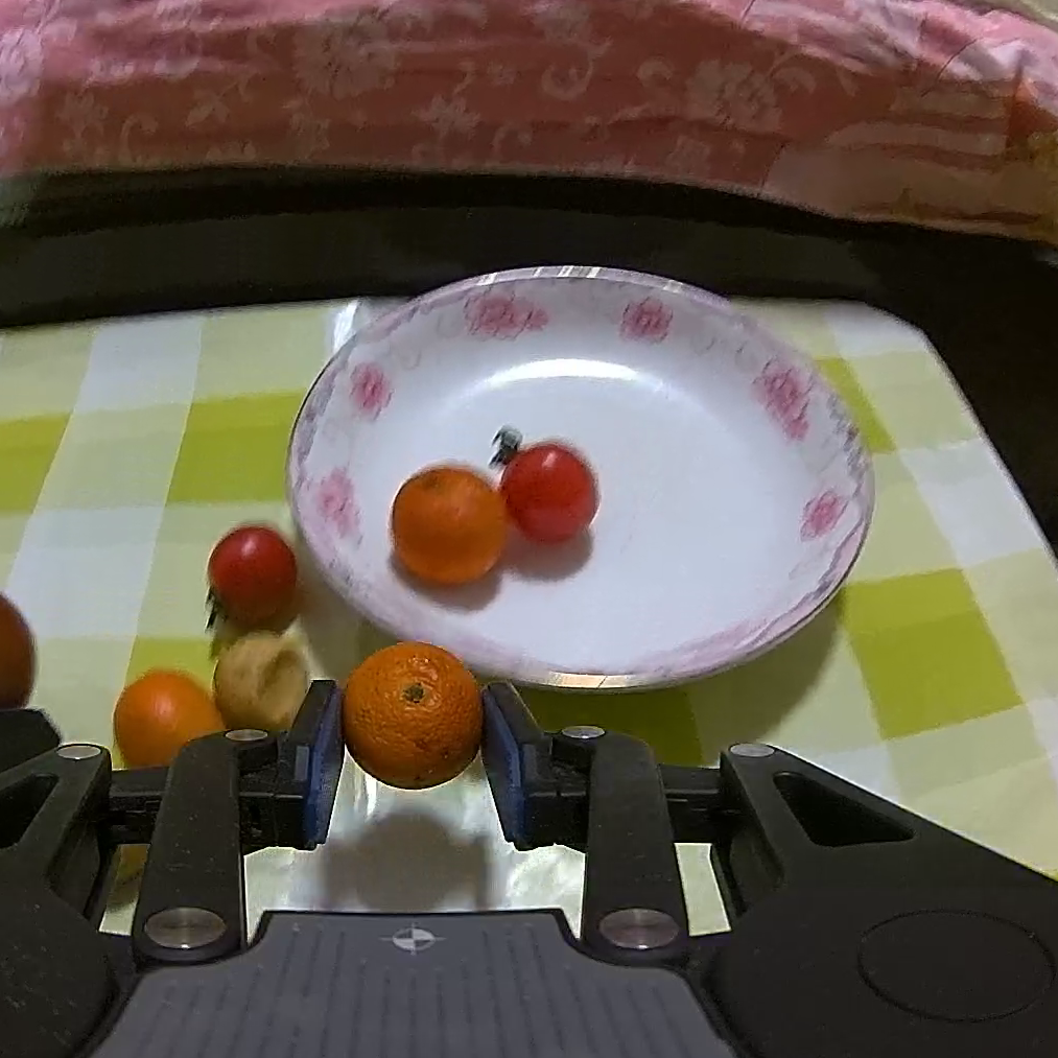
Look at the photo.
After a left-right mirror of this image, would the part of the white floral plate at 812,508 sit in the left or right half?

left

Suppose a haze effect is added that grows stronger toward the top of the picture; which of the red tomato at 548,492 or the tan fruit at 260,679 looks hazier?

the red tomato

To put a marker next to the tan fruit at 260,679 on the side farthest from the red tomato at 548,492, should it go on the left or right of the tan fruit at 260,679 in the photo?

left

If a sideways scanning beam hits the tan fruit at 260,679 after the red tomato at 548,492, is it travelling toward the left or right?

left

